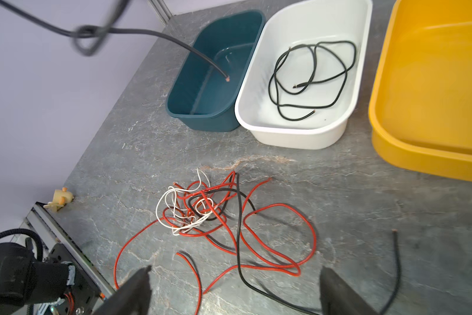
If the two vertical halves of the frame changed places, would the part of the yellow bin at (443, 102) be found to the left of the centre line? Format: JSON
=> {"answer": "yes"}
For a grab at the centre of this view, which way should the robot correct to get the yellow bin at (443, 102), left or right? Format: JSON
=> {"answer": "right"}
